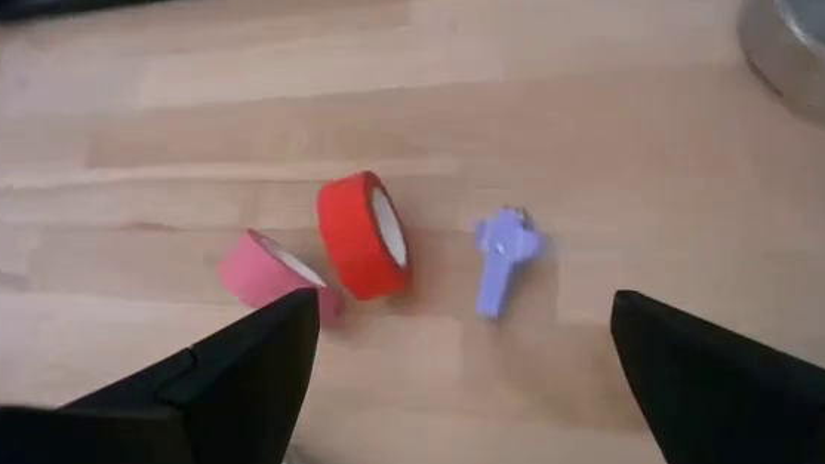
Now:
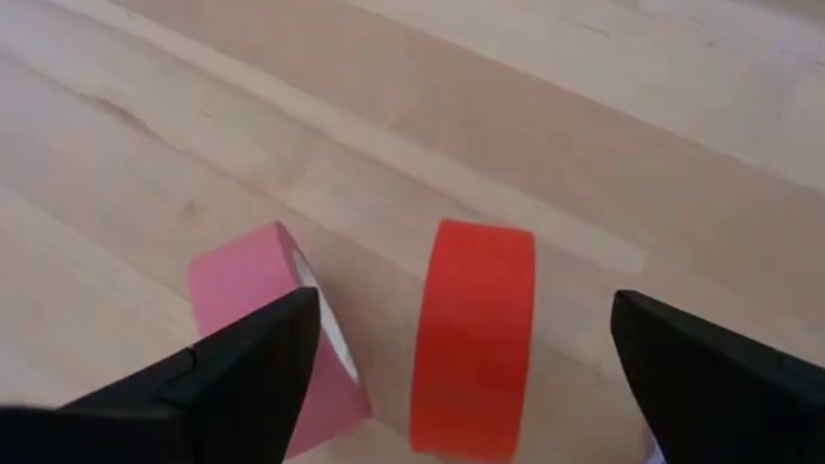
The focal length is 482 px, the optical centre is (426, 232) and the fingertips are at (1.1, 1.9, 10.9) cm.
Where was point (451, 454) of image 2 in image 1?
[382, 294]
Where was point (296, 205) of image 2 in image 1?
[267, 225]
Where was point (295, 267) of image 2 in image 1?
[273, 253]
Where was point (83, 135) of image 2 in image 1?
[132, 248]
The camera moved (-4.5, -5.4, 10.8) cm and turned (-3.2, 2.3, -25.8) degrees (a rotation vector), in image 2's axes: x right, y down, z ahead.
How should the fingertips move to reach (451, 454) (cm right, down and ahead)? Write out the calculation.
Match in image 1: (382, 294)
Lens distortion: small
Without the rotation = (382, 294) rotated by (3.2, -2.3, 25.8) degrees = (347, 238)
Shift in y = 238 - 454 = -216 px
Pixels from centre = 238 - 232 = 6 px
Depth = (focal length · move down - pixels from centre · move ahead) / shift = (482 · (-5.4) - 6 · 10.8) / (-216) = (-2602.8 - 64.8) / (-216) = -2667.6 / (-216) = 12.3 cm
Right of the camera = (x - centre x) · depth / focal length = (451 - 426) · 12.3 / 482 = 0.6 cm
Down from the camera = (y - centre y) · depth / focal length = (454 - 232) · 12.3 / 482 = 5.7 cm
From the fingertips = (right, down, depth) - fingertips = (0.6, 5.7, 12.3) - (1.1, 1.9, 10.9) = (-0.5, 3.8, 1.4) cm
Between the fingers? no
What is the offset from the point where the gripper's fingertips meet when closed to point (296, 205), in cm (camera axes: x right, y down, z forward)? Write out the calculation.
Match in image 1: (267, 225)
Lens distortion: small
Without the rotation = (267, 225) rotated by (3.2, -2.3, 25.8) degrees = (270, 124)
Shift in y = 124 - 205 = -81 px
Pixels from centre = 124 - 232 = -108 px
Depth = (focal length · move down - pixels from centre · move ahead) / shift = (482 · (-5.4) - (-108) · 10.8) / (-81) = (-2602.8 - (-1166.4)) / (-81) = -1436.4 / (-81) = 17.7 cm
Right of the camera = (x - centre x) · depth / focal length = (296 - 426) · 17.7 / 482 = -4.8 cm
Down from the camera = (y - centre y) · depth / focal length = (205 - 232) · 17.7 / 482 = -1.0 cm
From the fingertips = (right, down, depth) - fingertips = (-4.8, -1.0, 17.7) - (1.1, 1.9, 10.9) = (-5.9, -2.9, 6.8) cm
Between the fingers? no
